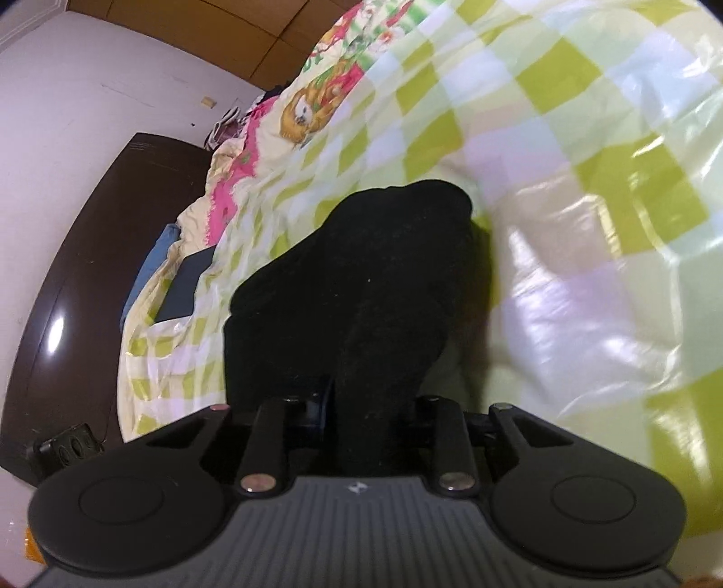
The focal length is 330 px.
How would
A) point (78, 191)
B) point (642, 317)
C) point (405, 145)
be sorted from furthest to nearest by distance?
point (78, 191)
point (405, 145)
point (642, 317)

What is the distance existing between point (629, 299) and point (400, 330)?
9.3cm

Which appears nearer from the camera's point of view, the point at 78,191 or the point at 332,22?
the point at 78,191

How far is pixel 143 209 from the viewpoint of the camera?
1132 millimetres

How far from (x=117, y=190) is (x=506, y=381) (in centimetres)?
152.9

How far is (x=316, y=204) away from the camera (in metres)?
0.34

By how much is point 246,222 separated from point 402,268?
0.52 meters

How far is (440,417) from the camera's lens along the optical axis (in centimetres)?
8.6

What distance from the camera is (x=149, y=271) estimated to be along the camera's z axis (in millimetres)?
899

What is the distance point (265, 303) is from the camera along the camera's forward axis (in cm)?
20.6

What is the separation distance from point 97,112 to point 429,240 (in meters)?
1.99

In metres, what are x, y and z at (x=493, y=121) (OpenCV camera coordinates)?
(0.090, -0.121, 0.186)

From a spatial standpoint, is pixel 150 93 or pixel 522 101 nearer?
pixel 522 101

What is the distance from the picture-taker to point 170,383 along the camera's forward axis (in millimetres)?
611

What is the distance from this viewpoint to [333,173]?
0.38 m

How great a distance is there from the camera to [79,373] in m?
0.81

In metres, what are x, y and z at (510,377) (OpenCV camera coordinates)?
(0.065, 0.031, 0.131)

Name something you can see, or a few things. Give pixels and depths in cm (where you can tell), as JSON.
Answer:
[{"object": "dark headboard", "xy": [68, 290], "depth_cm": 87.8}, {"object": "pants", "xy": [362, 290]}]
